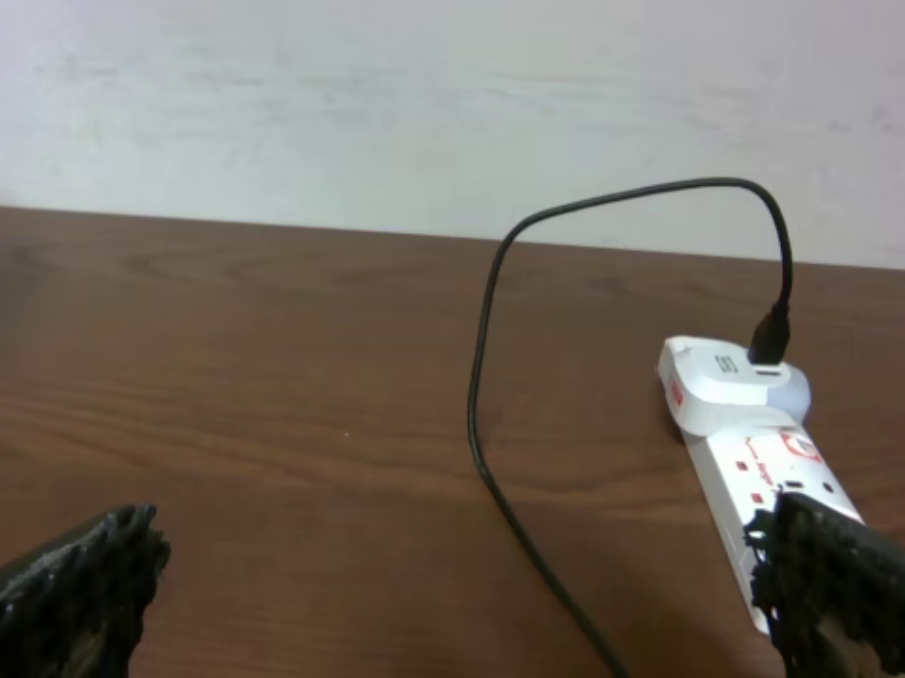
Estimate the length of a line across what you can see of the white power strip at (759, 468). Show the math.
Real span ~ 6.3 cm
Edges: (703, 491), (817, 446)
Apparent span = sqrt((817 - 703)**2 + (491 - 446)**2) = 123 px
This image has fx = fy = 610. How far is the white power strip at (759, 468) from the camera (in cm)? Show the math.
Distance from the camera = focal length * real span / apparent span = 610 * 6.3 / 123 = 31.2 cm
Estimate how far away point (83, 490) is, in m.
0.317
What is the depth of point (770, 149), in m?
0.556
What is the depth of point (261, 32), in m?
0.538
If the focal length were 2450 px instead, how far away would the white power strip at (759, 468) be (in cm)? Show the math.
Distance from the camera = focal length * real span / apparent span = 2450 * 6.3 / 123 = 125.5 cm
